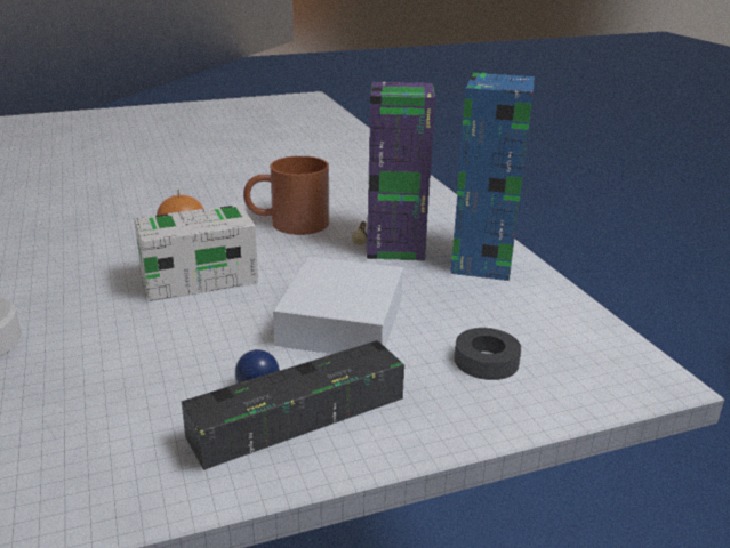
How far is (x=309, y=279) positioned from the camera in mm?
753

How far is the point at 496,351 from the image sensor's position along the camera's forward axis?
0.709 meters

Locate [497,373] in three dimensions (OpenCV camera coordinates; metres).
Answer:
(0.121, 0.092, 0.670)

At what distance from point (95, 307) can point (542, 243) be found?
6.143 feet

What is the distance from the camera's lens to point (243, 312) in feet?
2.533

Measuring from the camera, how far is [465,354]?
67.6cm

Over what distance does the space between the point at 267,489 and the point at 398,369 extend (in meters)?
0.152

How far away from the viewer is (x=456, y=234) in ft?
2.735

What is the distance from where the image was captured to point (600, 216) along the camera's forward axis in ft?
8.655

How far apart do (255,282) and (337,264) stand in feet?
0.349

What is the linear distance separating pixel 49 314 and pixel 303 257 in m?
0.296

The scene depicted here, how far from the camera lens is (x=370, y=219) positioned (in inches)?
34.05

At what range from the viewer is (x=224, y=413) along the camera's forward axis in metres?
0.562

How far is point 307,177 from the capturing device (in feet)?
2.997

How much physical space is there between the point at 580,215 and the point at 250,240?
6.763 feet

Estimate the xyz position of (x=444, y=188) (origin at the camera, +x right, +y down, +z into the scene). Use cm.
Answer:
(12.1, -12.9, 110.6)

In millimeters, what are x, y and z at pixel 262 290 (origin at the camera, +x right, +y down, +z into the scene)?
(-116, 19, 815)
